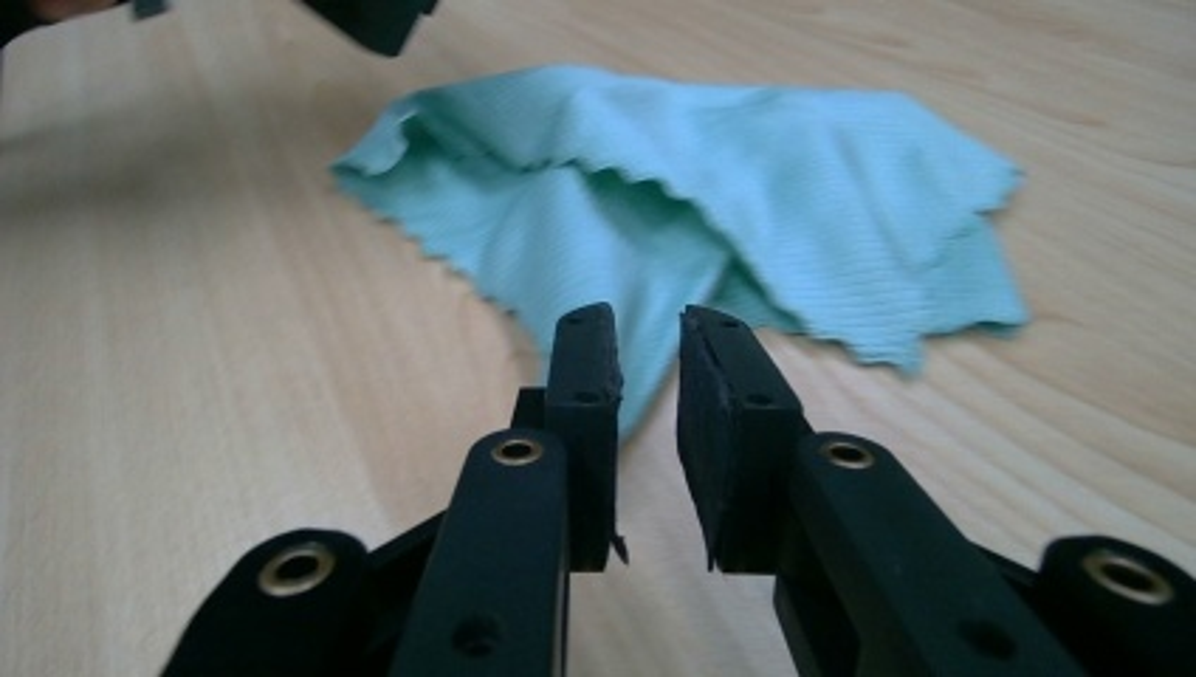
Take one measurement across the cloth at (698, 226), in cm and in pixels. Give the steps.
True size ≈ 18.6 cm
Edge pixels: (466, 273), (1011, 164)
Size in pixels = sqrt((1011 - 466)^2 + (273 - 164)^2) = 556 px
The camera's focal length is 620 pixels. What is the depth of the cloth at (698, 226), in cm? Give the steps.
Depth = focal length * true size / size in pixels = 620 * 18.6 / 556 = 20.7 cm
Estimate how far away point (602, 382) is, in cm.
7.9
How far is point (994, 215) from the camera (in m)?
0.19
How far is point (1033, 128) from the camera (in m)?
0.22
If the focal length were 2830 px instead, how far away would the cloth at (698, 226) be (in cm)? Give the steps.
Depth = focal length * true size / size in pixels = 2830 * 18.6 / 556 = 94.7 cm
